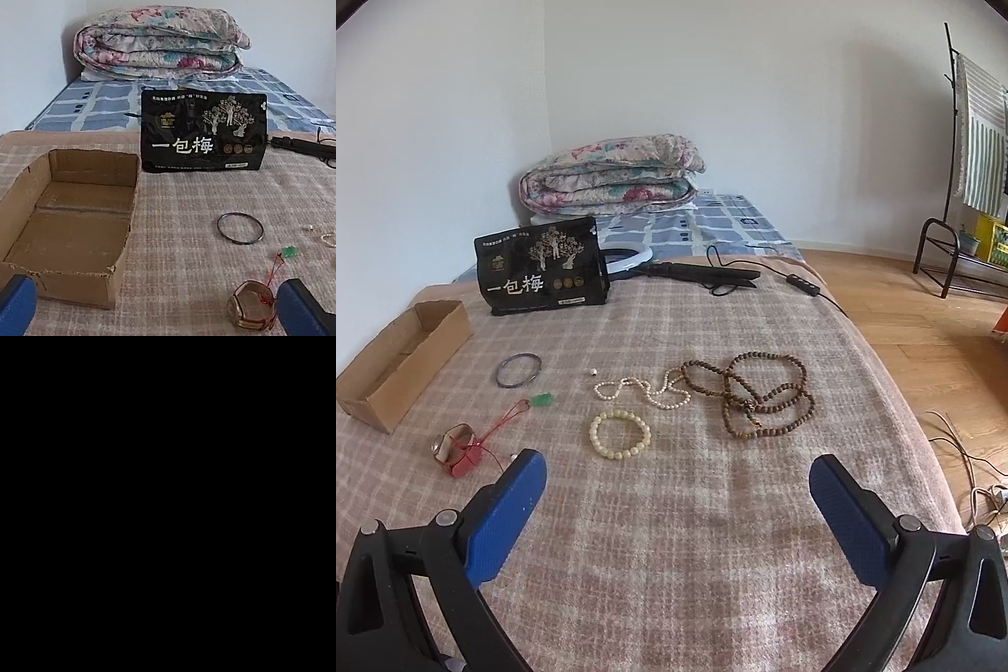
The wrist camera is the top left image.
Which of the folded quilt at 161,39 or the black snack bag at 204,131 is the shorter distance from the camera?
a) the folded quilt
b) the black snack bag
b
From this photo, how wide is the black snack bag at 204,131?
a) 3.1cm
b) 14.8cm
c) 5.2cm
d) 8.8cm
b
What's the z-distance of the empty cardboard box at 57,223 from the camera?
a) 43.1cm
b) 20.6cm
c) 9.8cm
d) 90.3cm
a
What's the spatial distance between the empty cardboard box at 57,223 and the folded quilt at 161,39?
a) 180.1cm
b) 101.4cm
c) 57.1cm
b
